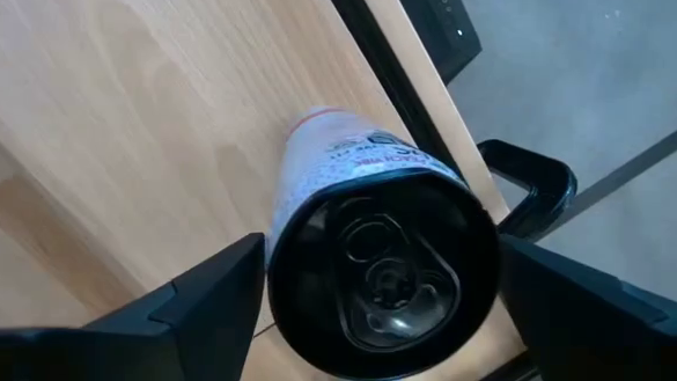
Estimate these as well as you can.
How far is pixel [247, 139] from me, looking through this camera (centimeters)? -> Approximately 22.6cm
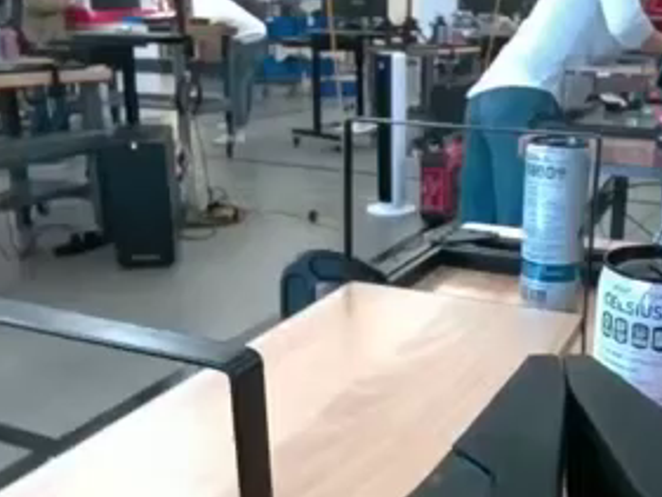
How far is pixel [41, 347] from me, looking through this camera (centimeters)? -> Approximately 287.6cm
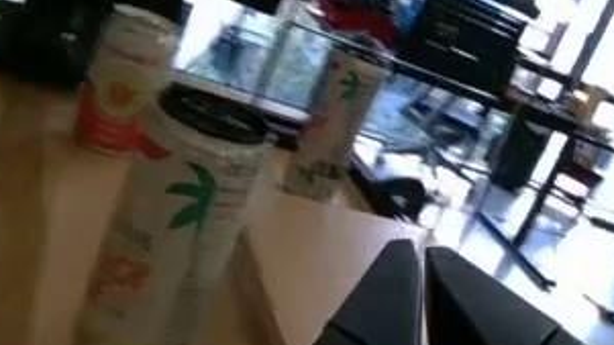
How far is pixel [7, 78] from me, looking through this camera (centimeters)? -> Approximately 67.9cm
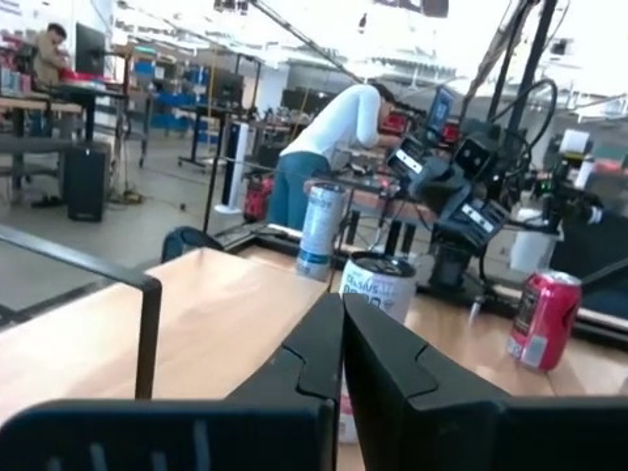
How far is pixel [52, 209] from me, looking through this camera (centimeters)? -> Approximately 342.4cm
